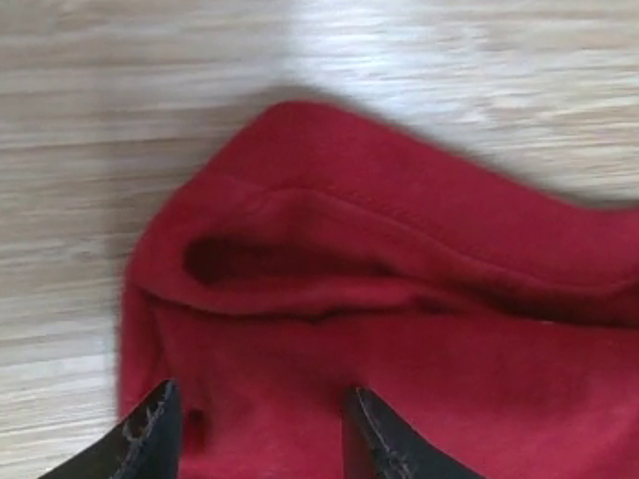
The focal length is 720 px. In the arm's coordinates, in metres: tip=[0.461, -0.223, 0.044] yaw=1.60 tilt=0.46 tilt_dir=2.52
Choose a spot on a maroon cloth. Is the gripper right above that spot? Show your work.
Maroon cloth: pixel (605, 360)
Where the gripper would land: (266, 397)
Error right in the picture ≈ 0.082 m
Error up in the picture ≈ -0.003 m
Picture right, in the arm's axes = (cos(yaw), sin(yaw)) = (cos(1.60), sin(1.60)) = (-0.029, 1.000)
Picture up, in the arm's axes = (-sin(yaw), cos(yaw)) = (-1.000, -0.029)
Move = error right × picture right + error up × picture up = 0.082 × (-0.029, 1.000) + (-0.003) × (-1.000, -0.029) = (0.001, 0.082) m
Goal = tip + move = (0.461, -0.223) + (0.001, 0.082) = (0.462, -0.141) m
Distance to move = √(0.001² + 0.082²) = 0.082 m
Lined up (within 0.02 m)? 0.082 ≥ 0.02, so no
